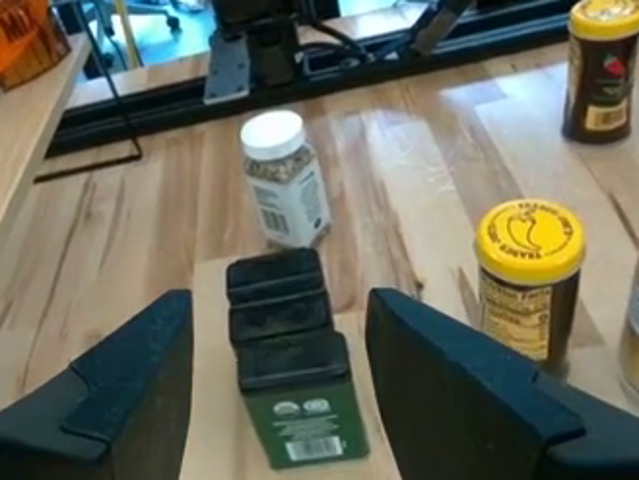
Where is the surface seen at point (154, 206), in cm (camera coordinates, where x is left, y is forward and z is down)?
(15.8, 58.4, -3.2)

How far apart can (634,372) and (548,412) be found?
0.327m

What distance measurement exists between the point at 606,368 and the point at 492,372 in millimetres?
350

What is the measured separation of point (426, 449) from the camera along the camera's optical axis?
8.6 cm

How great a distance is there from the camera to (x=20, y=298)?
0.518 metres

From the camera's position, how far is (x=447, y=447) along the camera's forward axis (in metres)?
0.081

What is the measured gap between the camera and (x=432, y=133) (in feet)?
1.946

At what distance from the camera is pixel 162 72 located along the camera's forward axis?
77.2 centimetres

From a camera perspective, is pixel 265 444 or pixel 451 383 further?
pixel 265 444

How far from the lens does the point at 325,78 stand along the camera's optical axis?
2.199 feet

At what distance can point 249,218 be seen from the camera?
0.547 meters

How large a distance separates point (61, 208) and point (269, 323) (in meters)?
0.363

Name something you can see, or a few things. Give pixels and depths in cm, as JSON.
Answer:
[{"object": "tins", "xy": [282, 348], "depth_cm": 33.1}]

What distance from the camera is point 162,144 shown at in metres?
0.664

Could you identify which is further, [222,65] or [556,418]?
[222,65]

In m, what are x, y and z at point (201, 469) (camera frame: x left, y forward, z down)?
(0.073, 0.378, 0.139)

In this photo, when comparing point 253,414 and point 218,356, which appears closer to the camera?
point 253,414

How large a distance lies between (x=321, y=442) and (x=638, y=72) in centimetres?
45.8
